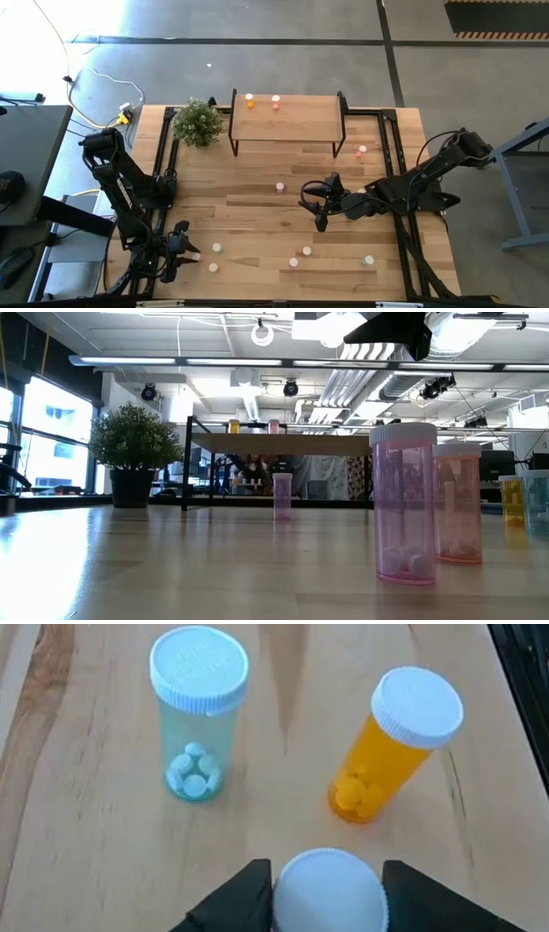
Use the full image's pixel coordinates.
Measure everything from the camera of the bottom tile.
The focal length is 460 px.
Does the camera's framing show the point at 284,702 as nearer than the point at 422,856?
No

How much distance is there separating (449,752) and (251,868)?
16.7 centimetres

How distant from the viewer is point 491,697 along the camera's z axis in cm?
25.2

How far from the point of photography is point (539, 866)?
20.8 centimetres

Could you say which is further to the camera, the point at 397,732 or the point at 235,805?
the point at 235,805

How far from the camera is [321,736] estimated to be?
0.220m

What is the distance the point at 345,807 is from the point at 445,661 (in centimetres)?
12.8

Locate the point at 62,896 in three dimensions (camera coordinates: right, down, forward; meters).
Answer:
(-0.077, 0.043, 0.165)

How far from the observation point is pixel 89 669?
8.39 inches

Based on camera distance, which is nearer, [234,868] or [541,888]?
[234,868]

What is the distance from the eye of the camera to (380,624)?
262 millimetres

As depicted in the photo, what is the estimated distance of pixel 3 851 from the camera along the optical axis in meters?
0.169

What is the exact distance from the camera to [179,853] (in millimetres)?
181

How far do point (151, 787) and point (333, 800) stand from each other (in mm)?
76

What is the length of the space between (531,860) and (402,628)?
0.477ft

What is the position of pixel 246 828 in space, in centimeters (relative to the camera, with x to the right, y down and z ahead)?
(-1.1, 2.1, 19.1)

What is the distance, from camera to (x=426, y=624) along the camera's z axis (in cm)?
26.9

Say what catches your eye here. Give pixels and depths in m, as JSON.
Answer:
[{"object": "pale green bottle", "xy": [197, 707], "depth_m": 0.124}, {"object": "pink medicine bottle", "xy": [329, 915], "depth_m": 0.097}]
